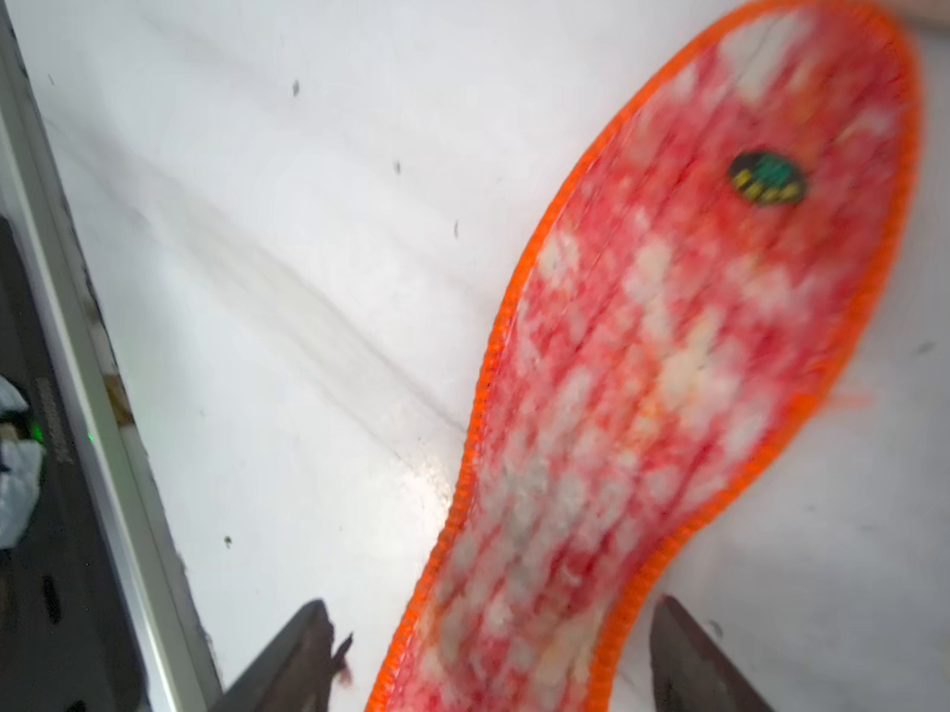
Input: If horizontal pixel positions are counted from the image's right edge, is the insole's value larger or smaller than the gripper's?
Output: smaller
Input: If I rotate the picture 270 degrees clockwise, is the gripper above or below the insole?
Output: below
